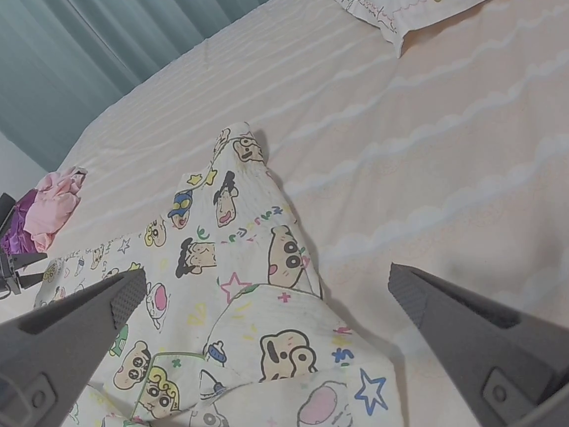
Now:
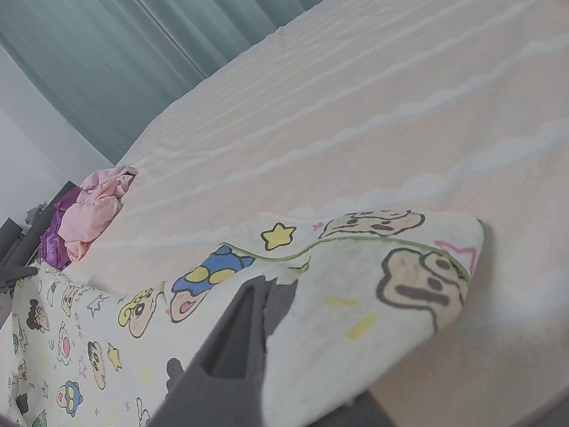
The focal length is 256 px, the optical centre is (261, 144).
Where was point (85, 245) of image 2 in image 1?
[50, 235]
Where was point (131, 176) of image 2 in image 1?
[82, 175]
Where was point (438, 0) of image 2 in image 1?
[311, 35]
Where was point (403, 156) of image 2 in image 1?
[263, 136]
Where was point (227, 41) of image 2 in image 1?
[158, 49]
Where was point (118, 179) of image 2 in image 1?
[71, 178]
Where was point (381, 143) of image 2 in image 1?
[255, 130]
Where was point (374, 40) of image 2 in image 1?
[266, 64]
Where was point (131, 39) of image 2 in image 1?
[65, 46]
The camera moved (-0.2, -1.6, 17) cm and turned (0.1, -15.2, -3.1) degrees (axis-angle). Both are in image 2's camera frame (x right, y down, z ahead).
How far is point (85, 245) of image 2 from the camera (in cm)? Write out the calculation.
Match in image 1: (50, 235)
Lens distortion: too large to triangulate
Depth ≈ 51.0 cm
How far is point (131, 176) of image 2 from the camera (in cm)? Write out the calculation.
Match in image 1: (82, 175)
Lens distortion: too large to triangulate
Depth ≈ 68.6 cm
